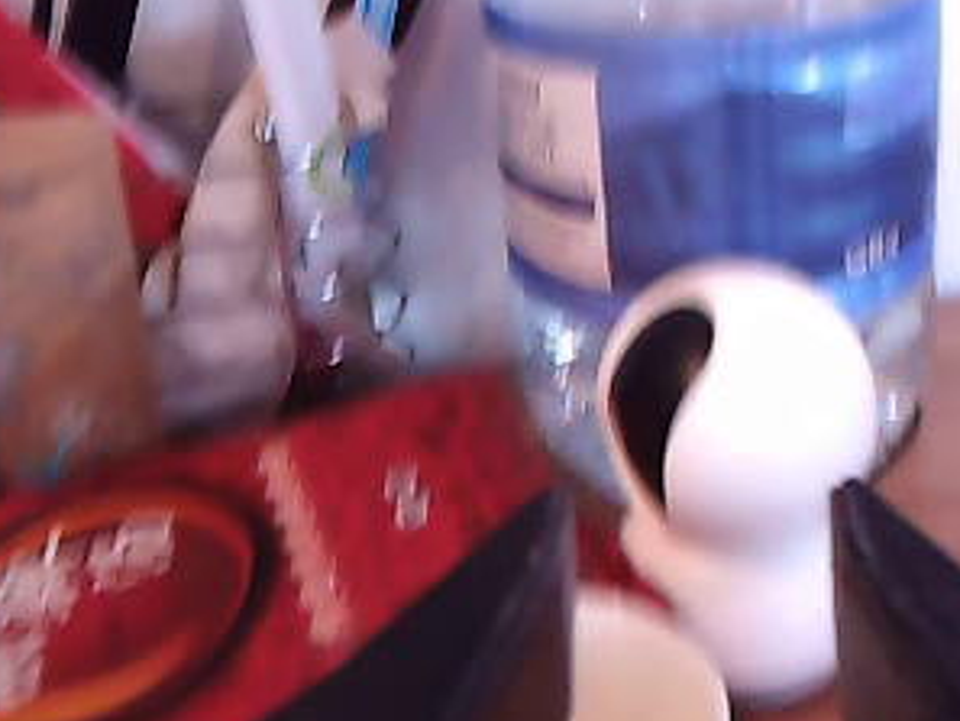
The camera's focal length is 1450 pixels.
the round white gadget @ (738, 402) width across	61 mm
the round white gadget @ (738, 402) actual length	117 mm
